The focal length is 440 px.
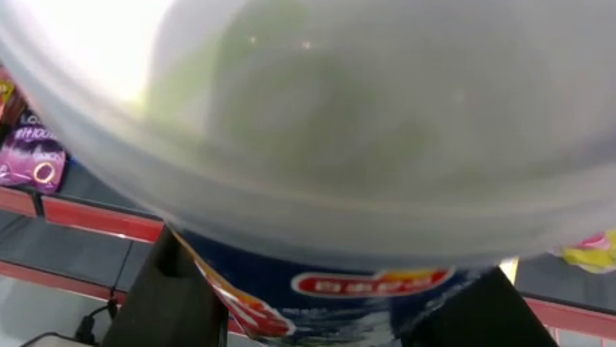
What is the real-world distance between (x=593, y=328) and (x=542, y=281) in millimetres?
99

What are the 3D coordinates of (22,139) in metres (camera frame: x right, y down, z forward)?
(-0.437, -0.052, 0.635)

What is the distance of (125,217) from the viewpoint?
61.3 centimetres

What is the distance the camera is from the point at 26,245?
3.181 ft

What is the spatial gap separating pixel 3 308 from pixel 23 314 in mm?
53

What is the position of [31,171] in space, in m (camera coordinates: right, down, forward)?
(-0.406, -0.002, 0.613)

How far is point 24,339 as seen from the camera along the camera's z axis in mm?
963

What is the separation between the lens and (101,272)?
963 millimetres

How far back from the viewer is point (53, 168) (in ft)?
2.023

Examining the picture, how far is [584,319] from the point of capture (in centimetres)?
63.5

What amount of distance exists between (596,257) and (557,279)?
0.179 ft

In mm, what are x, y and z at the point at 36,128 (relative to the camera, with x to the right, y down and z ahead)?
(-421, -70, 648)

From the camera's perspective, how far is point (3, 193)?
61.9cm

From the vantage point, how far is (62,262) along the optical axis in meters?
0.963

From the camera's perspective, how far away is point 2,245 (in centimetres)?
96.6
